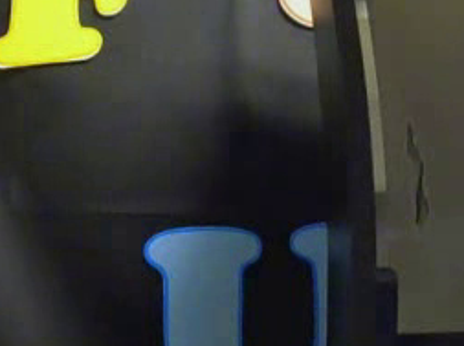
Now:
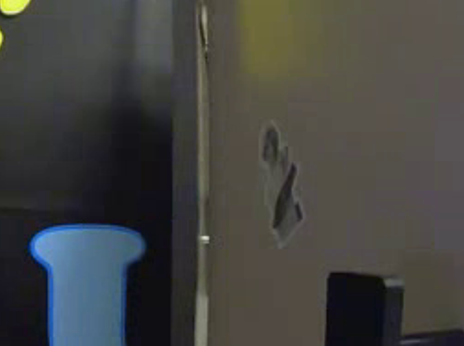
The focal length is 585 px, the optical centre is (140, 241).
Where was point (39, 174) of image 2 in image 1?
[149, 177]
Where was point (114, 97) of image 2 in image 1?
[222, 97]
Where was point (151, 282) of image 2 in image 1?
[271, 284]
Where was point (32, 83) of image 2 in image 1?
[135, 84]
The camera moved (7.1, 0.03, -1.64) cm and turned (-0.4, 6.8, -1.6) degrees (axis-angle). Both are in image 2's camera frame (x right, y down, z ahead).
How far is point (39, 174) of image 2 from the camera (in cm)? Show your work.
Same point in image 1: (149, 177)
Lens distortion: too large to triangulate
Estimated depth ≈ 89.8 cm
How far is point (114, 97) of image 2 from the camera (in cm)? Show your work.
Same point in image 1: (222, 97)
Lens distortion: too large to triangulate
Estimated depth ≈ 91.5 cm
